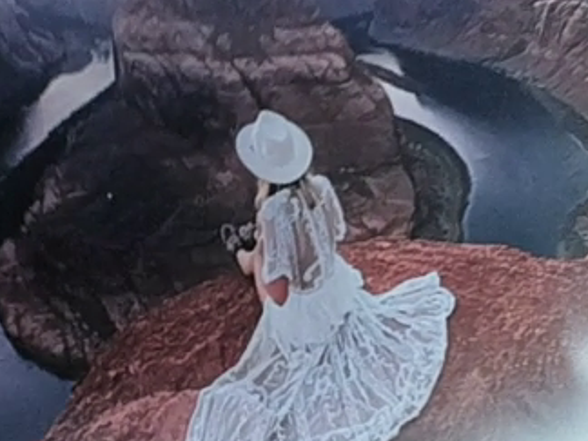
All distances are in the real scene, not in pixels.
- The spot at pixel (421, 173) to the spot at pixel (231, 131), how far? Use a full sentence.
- The distance of the spot at pixel (421, 173) from the spot at pixel (231, 131) is about 8.2 cm.
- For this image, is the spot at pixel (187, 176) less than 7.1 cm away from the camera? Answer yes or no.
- no
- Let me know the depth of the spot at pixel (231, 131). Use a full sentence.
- Relative to the camera, the spot at pixel (231, 131) sits at a depth of 18.3 cm.
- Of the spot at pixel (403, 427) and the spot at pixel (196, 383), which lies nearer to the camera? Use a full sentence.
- Of the spot at pixel (403, 427) and the spot at pixel (196, 383), the one in front from the camera's view is the spot at pixel (196, 383).
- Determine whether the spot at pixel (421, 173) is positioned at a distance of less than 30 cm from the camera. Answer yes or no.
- yes
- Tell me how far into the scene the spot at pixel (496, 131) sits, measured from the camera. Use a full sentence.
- The spot at pixel (496, 131) is at a depth of 26.1 cm.
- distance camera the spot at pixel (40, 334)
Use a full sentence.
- The distance between the lens and the spot at pixel (40, 334) is 14.1 cm.
